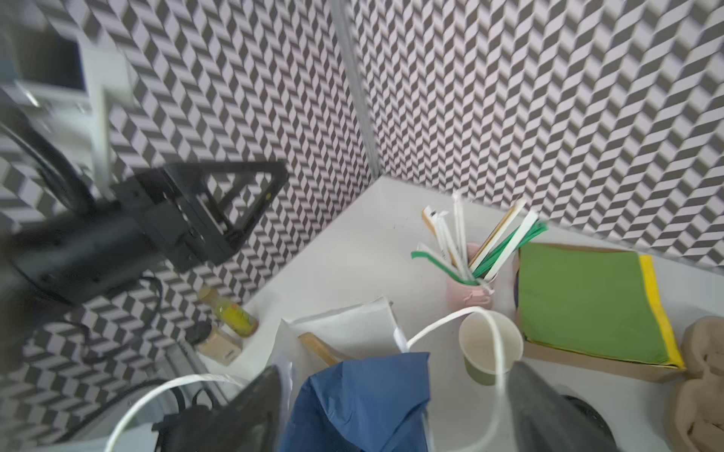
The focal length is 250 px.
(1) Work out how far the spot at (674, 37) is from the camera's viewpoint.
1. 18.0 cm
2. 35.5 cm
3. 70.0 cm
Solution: 2
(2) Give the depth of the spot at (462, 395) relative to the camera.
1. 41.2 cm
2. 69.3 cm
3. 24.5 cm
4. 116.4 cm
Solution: 1
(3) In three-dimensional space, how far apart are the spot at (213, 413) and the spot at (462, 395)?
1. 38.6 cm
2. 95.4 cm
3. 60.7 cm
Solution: 1
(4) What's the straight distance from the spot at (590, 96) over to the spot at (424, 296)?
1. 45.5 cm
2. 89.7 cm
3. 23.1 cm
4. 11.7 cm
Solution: 1
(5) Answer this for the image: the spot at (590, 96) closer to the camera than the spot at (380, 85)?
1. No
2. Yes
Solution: 2
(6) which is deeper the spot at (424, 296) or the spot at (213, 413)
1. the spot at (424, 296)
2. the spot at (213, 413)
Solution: 1
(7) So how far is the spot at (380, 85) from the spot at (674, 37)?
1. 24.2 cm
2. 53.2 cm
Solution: 2
